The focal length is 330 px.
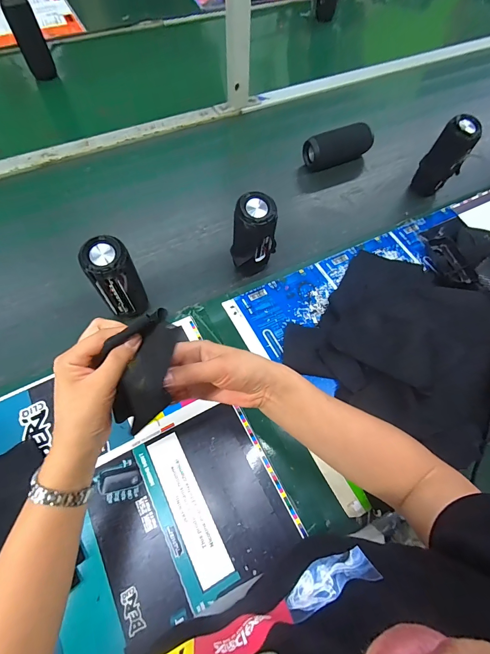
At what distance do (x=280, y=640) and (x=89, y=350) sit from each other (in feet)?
0.870

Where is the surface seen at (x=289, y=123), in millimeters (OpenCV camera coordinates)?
(109, -495, 812)

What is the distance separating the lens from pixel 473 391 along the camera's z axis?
1.483ft

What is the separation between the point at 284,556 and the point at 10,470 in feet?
1.193

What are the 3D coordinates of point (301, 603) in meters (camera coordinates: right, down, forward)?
(0.041, 0.199, 0.229)

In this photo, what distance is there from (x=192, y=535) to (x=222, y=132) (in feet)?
2.681

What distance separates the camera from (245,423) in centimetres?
46.0

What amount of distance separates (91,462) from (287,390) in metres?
0.208

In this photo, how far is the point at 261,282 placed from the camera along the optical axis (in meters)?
0.587

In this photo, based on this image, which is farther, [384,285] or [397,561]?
[384,285]

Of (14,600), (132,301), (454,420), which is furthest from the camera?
(132,301)

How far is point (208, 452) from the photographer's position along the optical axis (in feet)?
1.451

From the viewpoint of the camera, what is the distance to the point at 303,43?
1.108 meters

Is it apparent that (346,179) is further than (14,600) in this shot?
Yes

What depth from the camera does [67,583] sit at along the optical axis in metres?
0.294

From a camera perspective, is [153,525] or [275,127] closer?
[153,525]

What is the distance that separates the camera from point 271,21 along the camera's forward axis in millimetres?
1126

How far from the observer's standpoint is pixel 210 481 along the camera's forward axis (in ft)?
1.394

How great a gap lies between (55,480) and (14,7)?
1.008m

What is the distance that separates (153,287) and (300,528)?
1.417 ft

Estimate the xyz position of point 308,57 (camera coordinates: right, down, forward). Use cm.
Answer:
(21.3, -90.6, 112.5)

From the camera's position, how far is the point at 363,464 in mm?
346

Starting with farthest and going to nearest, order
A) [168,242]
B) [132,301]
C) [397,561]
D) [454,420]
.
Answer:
[168,242], [132,301], [454,420], [397,561]
